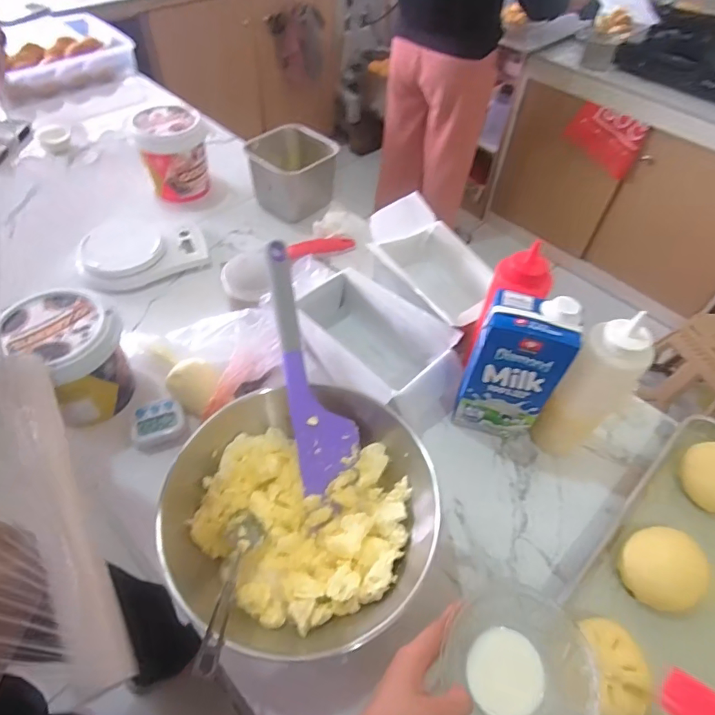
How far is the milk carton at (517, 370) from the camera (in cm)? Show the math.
Edges: (558, 296), (500, 432)
Actual size: about 17.2 cm
Size in pixels = sqrt((558 - 500)^2 + (432 - 296)^2) = 148 px
Focal length: about 480 px
Depth = focal length * actual size / size in pixels = 480 * 17.2 / 148 = 55.8 cm
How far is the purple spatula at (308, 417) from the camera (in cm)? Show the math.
Edges: (278, 240), (323, 494)
Actual size: about 29.0 cm
Size in pixels = sqrt((323 - 278)^2 + (494 - 240)^2) = 258 px
Depth = focal length * actual size / size in pixels = 480 * 29.0 / 258 = 54.0 cm
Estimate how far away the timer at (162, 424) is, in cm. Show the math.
Edges: (132, 424), (187, 424)
Actual size: about 7.0 cm
Size in pixels = 187 - 132 = 55 px
Depth = focal length * actual size / size in pixels = 480 * 7.0 / 55 = 61.1 cm
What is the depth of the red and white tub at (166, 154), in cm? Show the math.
Edges: (170, 105), (170, 203)
Actual size: about 17.9 cm
Size in pixels = 203 - 105 = 98 px
Depth = focal length * actual size / size in pixels = 480 * 17.9 / 98 = 87.7 cm
